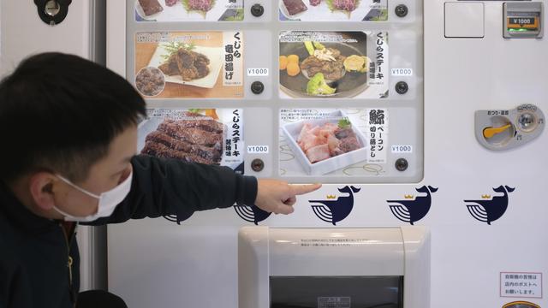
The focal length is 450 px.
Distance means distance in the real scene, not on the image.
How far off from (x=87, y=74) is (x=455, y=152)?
3.00ft

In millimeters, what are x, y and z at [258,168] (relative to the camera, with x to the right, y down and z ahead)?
(-43, 40, 1216)

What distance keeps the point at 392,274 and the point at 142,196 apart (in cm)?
66

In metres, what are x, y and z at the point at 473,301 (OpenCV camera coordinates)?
(0.53, 0.39, 1.19)

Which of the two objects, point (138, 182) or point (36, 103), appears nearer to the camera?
point (36, 103)

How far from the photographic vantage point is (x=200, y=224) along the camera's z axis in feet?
3.96

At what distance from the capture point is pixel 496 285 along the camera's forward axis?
1190 mm

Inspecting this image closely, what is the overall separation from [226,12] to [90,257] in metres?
0.76

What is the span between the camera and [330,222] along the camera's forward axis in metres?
1.20

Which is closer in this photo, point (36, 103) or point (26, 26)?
point (36, 103)

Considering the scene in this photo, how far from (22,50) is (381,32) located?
946 millimetres

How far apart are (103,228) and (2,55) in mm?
532

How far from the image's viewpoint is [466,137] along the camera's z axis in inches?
46.9

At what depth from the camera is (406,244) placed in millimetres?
1159

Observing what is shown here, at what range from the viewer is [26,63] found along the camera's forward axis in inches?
30.8

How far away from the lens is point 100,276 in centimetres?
128

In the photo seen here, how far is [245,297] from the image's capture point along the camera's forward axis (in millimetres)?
1186

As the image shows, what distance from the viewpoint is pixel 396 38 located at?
121 cm

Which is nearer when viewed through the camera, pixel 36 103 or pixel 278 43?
pixel 36 103

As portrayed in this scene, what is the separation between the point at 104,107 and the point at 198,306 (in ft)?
2.20

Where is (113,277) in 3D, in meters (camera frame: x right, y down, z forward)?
(-0.43, 0.33, 1.22)
